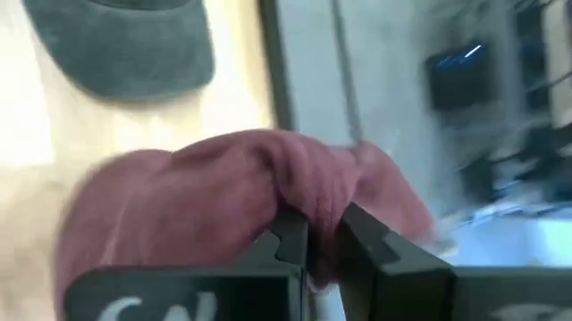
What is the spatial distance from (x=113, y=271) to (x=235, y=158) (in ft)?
0.254

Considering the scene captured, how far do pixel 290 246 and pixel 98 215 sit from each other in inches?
3.83

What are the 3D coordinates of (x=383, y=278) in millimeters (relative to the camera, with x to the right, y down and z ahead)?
(19, 22, 54)

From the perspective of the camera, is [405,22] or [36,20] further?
[405,22]

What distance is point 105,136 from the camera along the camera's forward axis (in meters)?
0.274

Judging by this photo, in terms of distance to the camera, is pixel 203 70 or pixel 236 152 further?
pixel 203 70

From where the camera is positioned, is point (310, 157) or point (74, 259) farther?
point (74, 259)

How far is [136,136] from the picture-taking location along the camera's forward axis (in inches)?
11.49

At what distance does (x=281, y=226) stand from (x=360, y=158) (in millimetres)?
55

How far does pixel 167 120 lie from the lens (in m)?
0.314

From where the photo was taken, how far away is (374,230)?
7.5cm

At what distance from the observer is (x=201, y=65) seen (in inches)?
13.37

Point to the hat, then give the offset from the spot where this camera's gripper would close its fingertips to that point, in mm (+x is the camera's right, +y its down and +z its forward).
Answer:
(143, 53), offset (-151, -128, 183)

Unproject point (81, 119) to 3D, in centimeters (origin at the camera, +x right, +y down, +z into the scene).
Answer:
(-18.3, -3.9, 26.2)

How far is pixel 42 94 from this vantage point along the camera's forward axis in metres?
0.244

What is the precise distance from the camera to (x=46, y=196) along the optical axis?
0.243 metres

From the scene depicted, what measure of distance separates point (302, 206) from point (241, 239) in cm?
2.9

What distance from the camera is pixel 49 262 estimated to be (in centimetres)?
24.2
